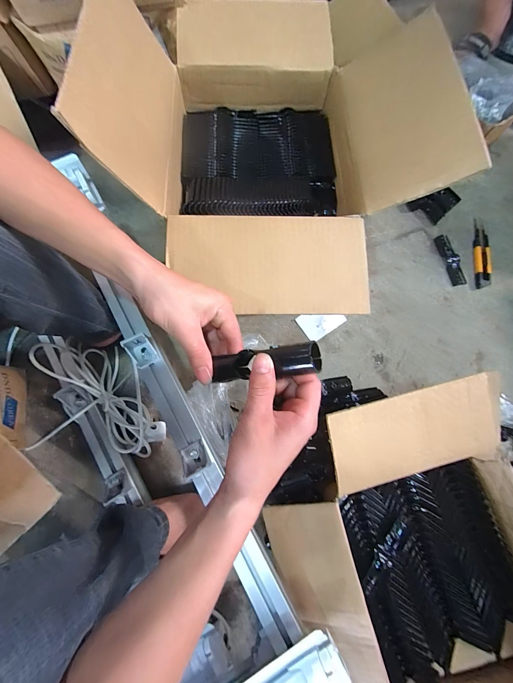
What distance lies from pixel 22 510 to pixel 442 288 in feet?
2.990

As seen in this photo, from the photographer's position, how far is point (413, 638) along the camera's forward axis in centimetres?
42.1

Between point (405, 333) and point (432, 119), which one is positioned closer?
point (432, 119)

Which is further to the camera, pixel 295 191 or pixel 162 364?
pixel 295 191

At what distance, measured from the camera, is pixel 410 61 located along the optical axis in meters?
0.417

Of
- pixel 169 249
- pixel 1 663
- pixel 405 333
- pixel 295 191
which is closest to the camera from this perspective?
pixel 1 663

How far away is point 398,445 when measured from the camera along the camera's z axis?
15.71 inches

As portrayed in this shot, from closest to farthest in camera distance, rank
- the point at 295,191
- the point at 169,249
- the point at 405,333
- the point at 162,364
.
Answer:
the point at 169,249, the point at 162,364, the point at 295,191, the point at 405,333

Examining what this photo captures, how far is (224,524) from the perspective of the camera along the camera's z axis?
22.8 cm

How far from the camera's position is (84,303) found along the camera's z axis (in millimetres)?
393

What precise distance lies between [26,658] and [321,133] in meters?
0.705

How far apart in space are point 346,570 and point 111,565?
318mm

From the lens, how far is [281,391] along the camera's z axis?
28.2cm

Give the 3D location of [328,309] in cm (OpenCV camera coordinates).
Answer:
(9.2, -4.1, 35.3)

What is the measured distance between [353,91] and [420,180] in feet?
0.878

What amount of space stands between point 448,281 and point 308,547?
2.064 ft

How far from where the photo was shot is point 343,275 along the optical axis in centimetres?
35.7

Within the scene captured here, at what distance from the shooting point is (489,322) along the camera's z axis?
0.623 m

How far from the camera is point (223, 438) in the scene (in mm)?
508

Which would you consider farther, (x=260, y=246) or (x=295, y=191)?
(x=295, y=191)

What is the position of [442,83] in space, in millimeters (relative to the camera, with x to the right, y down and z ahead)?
(245, -338, 361)

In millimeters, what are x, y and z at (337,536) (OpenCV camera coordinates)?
(119, 287, 403)

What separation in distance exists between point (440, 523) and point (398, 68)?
2.428ft
